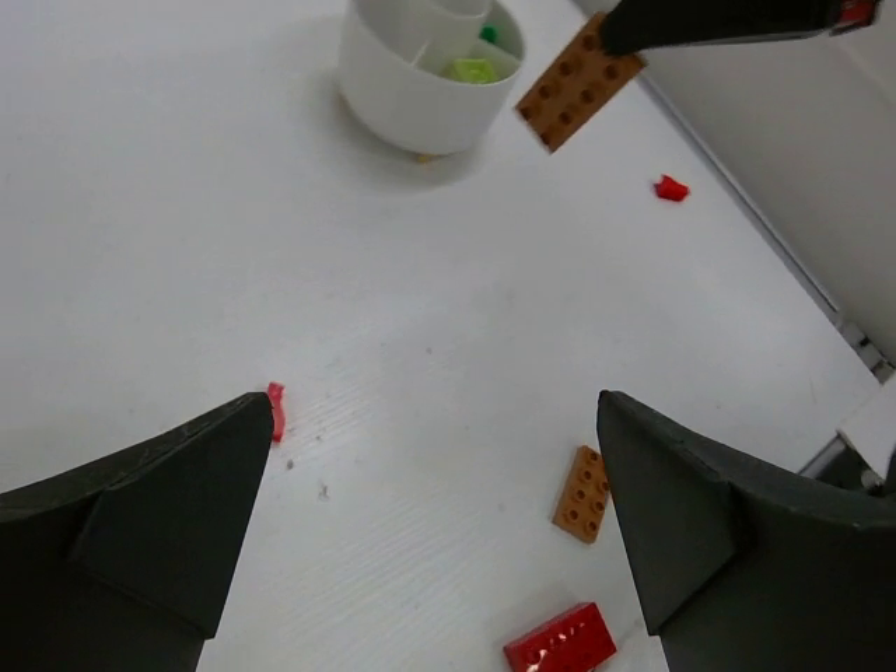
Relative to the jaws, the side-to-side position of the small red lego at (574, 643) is three inches to the right.
